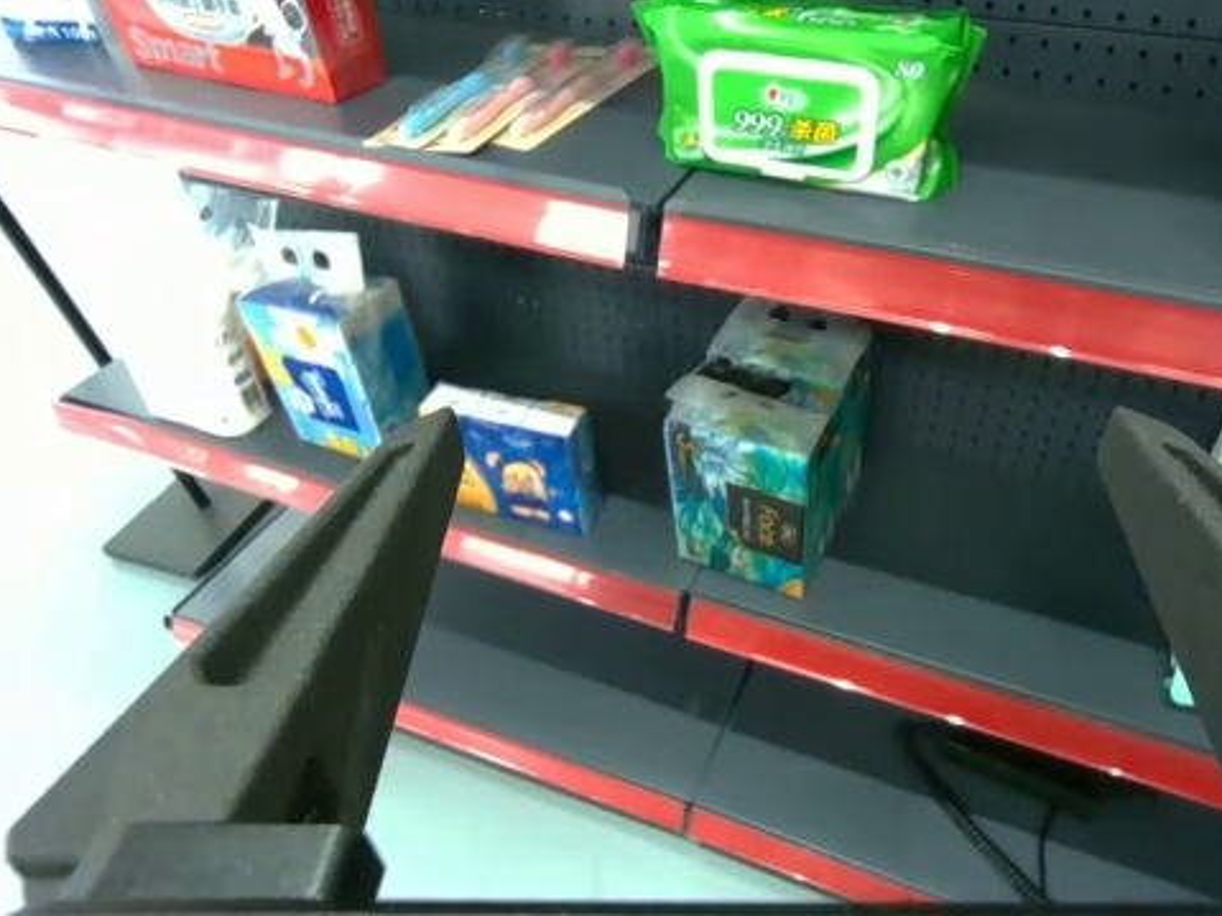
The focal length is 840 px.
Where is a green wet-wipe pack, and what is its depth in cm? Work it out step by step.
Location: (802, 100)
Opposite edges: (661, 86), (951, 107)
Apparent size = √((951 − 661)² + (107 − 86)²) = 291 px
True size ≈ 18.1 cm
Distance = focal length × true size ÷ apparent size = 840 × 18.1 ÷ 291 = 52.2 cm
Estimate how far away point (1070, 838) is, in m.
0.98
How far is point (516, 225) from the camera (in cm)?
56.2
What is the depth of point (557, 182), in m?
0.55
